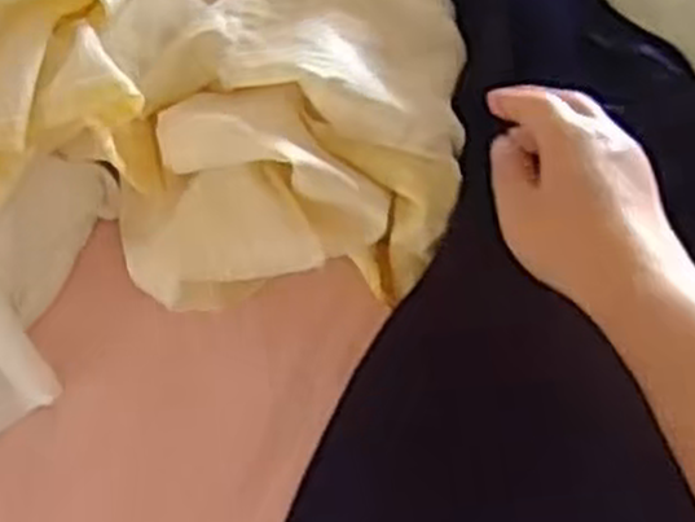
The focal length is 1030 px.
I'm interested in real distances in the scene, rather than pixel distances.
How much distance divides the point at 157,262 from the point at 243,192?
5.5 cm

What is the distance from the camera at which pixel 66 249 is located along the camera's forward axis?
1.692ft

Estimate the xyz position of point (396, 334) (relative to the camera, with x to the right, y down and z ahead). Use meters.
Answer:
(0.021, 0.035, 0.520)

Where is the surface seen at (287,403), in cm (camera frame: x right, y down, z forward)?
(-3.2, 6.9, 51.5)

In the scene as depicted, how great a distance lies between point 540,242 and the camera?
433 mm

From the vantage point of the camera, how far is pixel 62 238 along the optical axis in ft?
1.682

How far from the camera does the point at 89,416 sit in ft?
1.618

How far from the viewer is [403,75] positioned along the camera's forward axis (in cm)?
54.8

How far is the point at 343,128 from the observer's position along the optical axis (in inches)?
20.43

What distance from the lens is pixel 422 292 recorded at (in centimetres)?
53.2

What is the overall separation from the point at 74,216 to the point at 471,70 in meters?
0.228

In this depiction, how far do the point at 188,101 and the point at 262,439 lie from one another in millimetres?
173

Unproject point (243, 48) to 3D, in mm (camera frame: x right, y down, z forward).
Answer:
(-55, -110, 525)

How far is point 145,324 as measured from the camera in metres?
0.519

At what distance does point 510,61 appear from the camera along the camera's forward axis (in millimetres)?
562

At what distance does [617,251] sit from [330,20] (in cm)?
20.5
